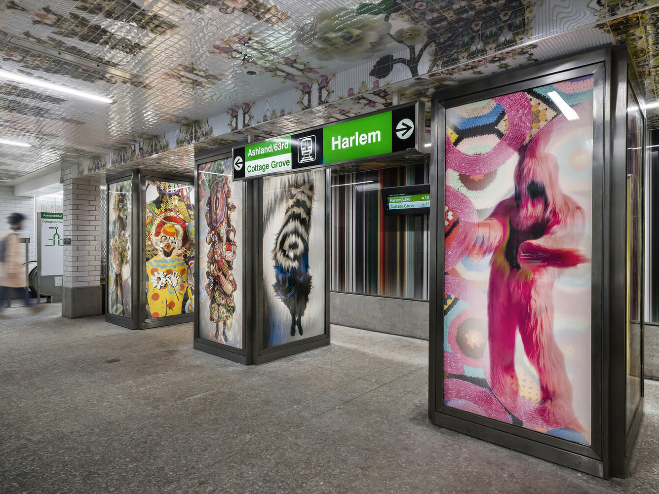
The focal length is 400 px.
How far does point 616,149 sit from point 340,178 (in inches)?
210

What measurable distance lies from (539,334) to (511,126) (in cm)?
149

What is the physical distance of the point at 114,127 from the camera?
18.3 feet

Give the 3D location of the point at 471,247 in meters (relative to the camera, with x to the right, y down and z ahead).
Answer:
(1.09, 0.00, 3.07)

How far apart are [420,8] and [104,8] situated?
2.18m

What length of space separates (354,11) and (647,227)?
12.9 ft

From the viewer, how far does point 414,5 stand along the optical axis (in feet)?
8.64

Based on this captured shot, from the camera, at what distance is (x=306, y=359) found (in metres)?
5.27

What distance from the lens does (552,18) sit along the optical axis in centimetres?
244

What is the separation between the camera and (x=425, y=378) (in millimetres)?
4416

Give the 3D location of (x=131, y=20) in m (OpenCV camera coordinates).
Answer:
(-1.45, -1.66, 2.97)

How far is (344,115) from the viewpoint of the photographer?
422cm

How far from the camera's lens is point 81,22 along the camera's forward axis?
3.03 metres

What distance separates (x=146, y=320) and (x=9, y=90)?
160 inches

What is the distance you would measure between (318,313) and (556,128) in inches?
159

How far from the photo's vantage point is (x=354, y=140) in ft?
11.4

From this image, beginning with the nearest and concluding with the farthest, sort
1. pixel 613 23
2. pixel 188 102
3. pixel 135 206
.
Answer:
1. pixel 613 23
2. pixel 188 102
3. pixel 135 206

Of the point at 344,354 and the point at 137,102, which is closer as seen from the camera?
the point at 137,102

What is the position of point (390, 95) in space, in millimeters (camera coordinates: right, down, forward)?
(543, -1346, 3542)

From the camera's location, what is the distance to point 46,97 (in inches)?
179

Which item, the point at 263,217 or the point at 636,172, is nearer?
the point at 636,172

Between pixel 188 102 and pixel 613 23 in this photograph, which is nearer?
pixel 613 23

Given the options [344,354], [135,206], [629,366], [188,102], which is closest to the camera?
[629,366]
